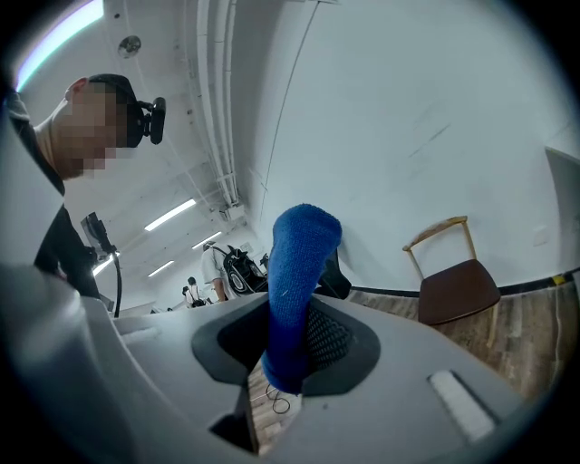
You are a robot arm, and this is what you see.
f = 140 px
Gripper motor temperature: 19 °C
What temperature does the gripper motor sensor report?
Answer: 19 °C
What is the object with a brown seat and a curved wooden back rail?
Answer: A chair
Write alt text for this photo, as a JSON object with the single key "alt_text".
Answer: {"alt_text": "Fisheye view of a gripper holding a blue fuzzy item in a white-walled room, with a person wearing a head-mounted device on the left and a chair on the right."}
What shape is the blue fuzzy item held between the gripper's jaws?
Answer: It is long and narrow with a rounded top end.
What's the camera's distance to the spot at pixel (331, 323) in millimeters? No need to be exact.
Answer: 72 mm
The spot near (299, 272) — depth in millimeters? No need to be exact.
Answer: 91 mm
